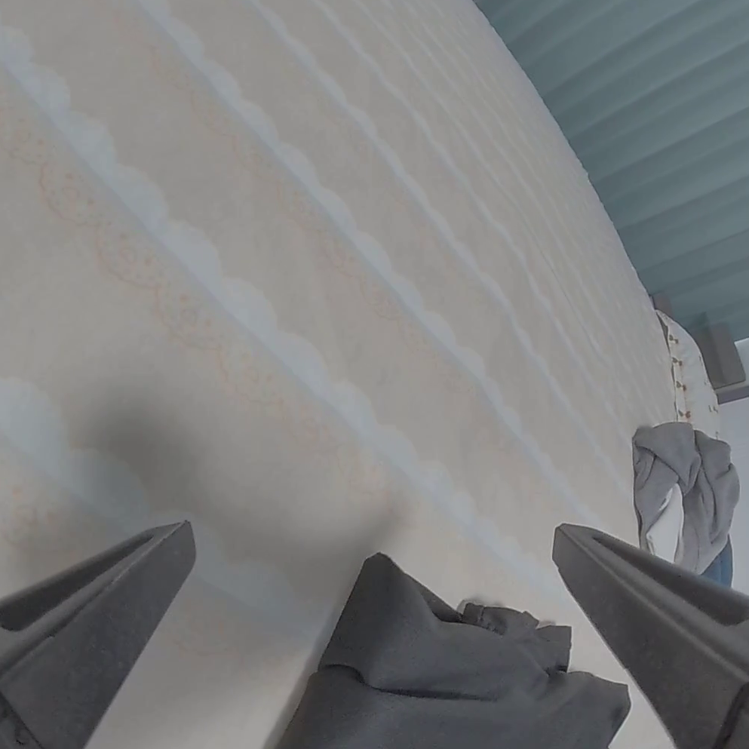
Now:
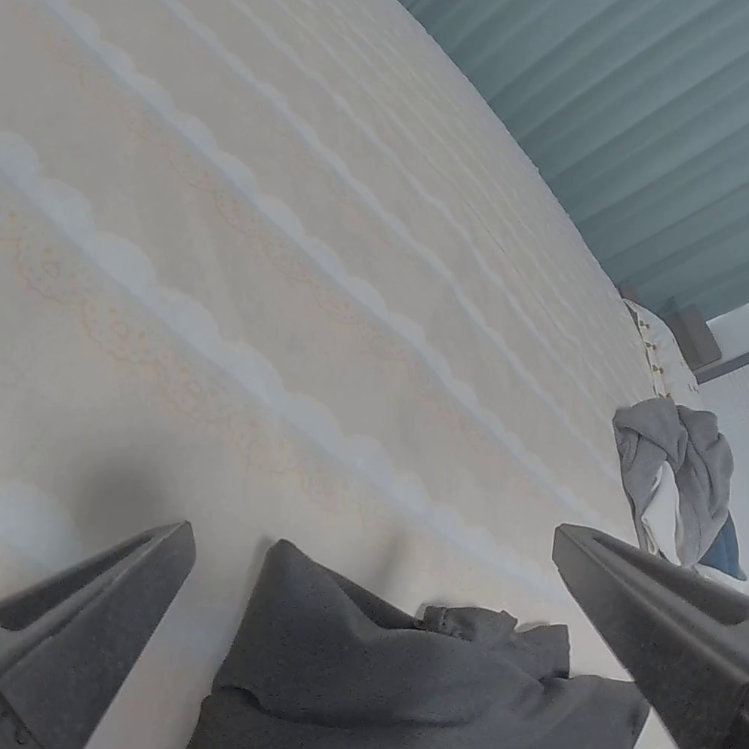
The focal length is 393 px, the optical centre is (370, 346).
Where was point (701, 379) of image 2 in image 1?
[721, 399]
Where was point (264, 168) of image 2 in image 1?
[359, 204]
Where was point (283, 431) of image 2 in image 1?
[375, 458]
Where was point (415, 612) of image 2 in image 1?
[458, 608]
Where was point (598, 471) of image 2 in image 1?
[614, 489]
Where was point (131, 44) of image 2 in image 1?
[235, 65]
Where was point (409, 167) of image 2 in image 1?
[476, 189]
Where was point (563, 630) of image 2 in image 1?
[566, 631]
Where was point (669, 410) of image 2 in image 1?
[687, 435]
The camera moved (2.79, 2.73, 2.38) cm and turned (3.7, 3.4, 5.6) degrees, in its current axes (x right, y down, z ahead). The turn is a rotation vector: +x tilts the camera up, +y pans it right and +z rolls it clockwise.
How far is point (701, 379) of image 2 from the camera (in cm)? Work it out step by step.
In image 1: (721, 399)
Lens distortion: too large to triangulate
Depth ≈ 122.2 cm
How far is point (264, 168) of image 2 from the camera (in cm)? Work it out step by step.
In image 1: (359, 204)
Lens distortion: too large to triangulate
Depth ≈ 18.0 cm
